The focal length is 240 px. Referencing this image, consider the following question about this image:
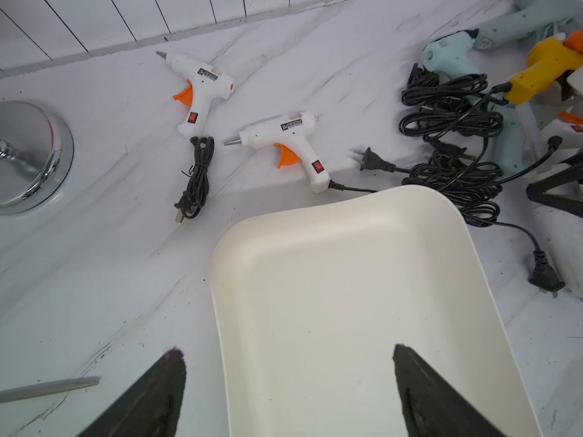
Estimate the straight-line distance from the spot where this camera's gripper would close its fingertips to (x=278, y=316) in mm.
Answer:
200

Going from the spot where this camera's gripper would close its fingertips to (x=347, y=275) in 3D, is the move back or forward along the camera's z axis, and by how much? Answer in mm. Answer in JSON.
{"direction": "forward", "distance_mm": 206}

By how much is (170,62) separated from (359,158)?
29.9cm

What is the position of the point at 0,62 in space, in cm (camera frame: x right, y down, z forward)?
(-39.9, -20.0, 31.9)

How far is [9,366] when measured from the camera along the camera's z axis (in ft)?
0.85

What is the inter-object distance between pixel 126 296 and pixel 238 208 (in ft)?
0.54

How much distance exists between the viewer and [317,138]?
1.119ft

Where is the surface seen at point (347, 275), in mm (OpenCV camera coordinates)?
(67, 65, 301)

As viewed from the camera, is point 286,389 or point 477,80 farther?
point 477,80

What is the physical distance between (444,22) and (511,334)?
428mm

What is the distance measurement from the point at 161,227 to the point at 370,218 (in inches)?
10.43

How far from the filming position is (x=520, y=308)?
30.7cm

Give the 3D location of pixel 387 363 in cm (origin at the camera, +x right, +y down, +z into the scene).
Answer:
(10.8, 15.4, 28.3)

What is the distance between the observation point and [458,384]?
28.2cm

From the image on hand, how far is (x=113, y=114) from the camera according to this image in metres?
0.34

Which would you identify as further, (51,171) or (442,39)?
(442,39)

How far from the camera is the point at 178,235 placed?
302mm

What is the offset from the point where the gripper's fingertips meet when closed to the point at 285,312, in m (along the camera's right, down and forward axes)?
(-0.004, 0.053, 0.193)

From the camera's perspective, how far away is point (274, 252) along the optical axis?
11.92 inches

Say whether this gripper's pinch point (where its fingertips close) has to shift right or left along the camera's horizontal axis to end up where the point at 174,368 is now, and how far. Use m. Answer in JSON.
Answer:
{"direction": "left", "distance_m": 0.038}

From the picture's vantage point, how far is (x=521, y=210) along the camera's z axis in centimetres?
33.5

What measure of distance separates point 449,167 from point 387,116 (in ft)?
0.34

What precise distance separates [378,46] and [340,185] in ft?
0.75

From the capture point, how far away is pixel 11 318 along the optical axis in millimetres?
271

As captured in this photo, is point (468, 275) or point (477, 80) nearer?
point (468, 275)

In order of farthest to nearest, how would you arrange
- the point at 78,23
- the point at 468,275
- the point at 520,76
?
the point at 78,23 > the point at 520,76 > the point at 468,275

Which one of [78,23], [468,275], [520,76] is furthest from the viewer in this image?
[78,23]
